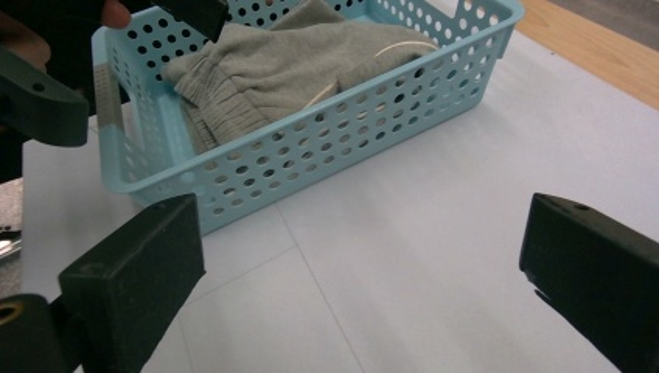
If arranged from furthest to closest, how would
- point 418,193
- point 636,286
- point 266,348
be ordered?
point 418,193, point 266,348, point 636,286

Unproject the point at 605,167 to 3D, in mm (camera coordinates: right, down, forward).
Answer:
(203, -14, 246)

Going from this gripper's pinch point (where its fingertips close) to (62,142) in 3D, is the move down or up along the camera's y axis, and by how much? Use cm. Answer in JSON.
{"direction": "up", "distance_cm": 2.1}

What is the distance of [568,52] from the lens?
35.0cm

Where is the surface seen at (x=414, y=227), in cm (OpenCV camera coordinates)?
(6.0, 3.0, 24.0)

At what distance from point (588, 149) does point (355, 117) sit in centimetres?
18.3

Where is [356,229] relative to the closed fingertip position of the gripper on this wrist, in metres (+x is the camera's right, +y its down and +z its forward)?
(0.011, 0.025, 0.133)

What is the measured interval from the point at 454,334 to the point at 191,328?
166 mm

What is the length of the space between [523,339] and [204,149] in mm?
273

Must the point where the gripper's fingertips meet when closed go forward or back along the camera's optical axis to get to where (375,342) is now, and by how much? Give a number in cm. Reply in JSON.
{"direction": "forward", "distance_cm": 8.9}

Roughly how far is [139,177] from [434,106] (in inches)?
8.55

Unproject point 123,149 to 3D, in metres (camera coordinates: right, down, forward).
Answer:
(-0.132, -0.023, 0.215)

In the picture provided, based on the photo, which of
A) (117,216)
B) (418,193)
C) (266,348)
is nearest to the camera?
(266,348)

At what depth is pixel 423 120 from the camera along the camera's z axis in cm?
27.1

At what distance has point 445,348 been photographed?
0.20 meters

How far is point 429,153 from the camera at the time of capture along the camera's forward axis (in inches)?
10.78

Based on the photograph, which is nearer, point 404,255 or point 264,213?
point 404,255

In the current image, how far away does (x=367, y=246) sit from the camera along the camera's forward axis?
0.776 feet

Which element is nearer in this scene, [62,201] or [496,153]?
[496,153]

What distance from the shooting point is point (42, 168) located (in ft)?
1.06

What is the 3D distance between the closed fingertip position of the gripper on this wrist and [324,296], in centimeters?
12.8

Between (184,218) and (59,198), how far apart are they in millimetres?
309

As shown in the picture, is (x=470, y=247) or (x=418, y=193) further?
(x=418, y=193)

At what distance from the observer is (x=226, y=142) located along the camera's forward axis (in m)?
0.27

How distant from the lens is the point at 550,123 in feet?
0.90

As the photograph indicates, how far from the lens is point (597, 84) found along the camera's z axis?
291mm

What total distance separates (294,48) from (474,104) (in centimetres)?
16.9
